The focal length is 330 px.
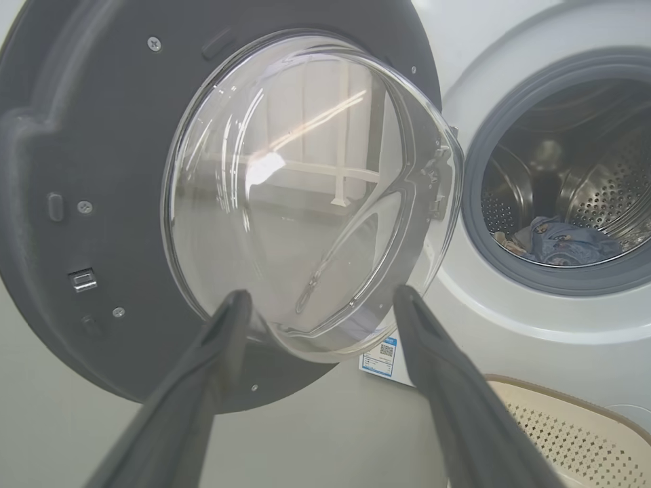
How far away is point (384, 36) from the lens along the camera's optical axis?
298 mm

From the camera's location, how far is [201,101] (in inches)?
8.42

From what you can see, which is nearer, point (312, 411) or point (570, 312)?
point (570, 312)

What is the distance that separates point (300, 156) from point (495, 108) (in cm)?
32.4

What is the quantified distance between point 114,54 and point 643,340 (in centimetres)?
68.0

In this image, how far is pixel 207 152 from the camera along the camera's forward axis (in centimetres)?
21.7

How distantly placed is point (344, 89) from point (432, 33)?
0.777ft

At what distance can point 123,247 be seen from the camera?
21.2cm

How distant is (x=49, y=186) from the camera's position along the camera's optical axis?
175 millimetres

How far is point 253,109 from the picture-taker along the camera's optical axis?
21.8 centimetres

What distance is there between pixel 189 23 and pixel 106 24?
46 mm

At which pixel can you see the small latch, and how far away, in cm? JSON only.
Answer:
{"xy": [82, 279], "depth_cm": 20.3}

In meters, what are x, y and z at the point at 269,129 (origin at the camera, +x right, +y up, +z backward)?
(-0.039, 0.081, -0.229)

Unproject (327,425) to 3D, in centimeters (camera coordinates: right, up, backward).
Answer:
(0.3, -32.8, -59.8)

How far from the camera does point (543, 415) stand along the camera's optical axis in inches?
20.43

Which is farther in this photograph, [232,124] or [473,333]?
[473,333]

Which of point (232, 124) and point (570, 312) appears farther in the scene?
point (570, 312)

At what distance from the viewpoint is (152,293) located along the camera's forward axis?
23.6 centimetres
